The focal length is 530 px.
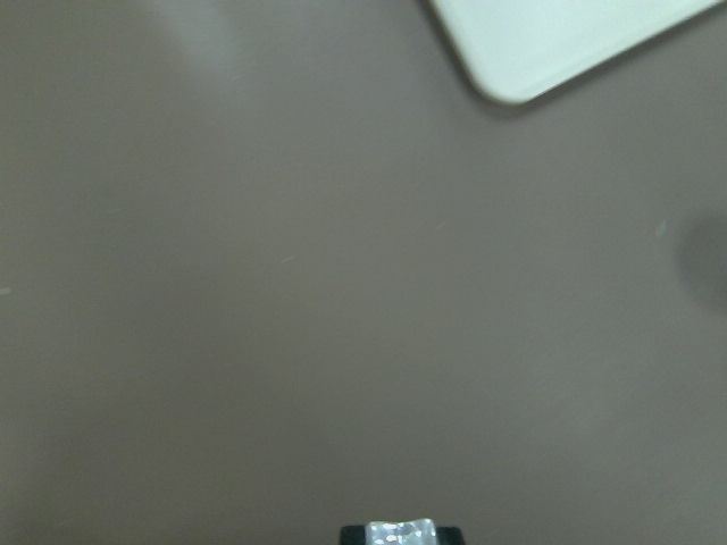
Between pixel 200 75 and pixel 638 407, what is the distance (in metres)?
0.401

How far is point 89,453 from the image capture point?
1.079 ft

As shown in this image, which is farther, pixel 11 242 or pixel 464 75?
pixel 464 75

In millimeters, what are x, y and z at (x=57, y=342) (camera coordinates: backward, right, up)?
(-333, -194, -42)

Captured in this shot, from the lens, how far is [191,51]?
36.8cm

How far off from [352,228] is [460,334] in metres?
0.108

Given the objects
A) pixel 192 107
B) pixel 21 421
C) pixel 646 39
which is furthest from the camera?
pixel 646 39

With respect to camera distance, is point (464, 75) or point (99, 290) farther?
point (464, 75)

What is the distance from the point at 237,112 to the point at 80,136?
0.104 m

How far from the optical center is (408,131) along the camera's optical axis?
389mm

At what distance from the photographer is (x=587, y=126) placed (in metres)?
0.417

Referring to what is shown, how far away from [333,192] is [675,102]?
296 millimetres

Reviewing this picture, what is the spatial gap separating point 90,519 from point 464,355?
26.3cm

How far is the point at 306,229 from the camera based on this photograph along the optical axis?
1.210ft

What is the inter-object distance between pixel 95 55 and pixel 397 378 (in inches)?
11.89

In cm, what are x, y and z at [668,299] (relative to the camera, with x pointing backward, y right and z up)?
(-41.2, 23.8, -1.8)

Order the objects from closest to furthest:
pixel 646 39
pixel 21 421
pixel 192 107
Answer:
pixel 21 421 < pixel 192 107 < pixel 646 39

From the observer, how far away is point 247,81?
14.67 inches

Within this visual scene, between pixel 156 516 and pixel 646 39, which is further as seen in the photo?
pixel 646 39

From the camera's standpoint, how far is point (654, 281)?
41.2cm

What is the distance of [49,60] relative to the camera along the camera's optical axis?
0.352 meters

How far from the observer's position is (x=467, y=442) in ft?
1.219

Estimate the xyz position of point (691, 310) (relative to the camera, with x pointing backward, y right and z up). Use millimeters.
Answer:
(-415, 257, -27)
